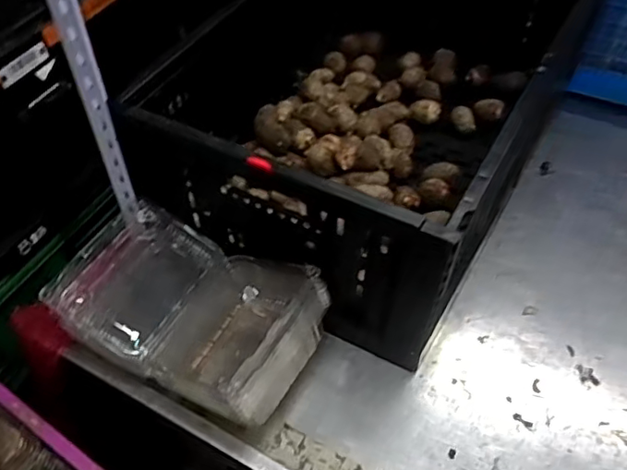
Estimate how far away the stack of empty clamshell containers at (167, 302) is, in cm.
64.9
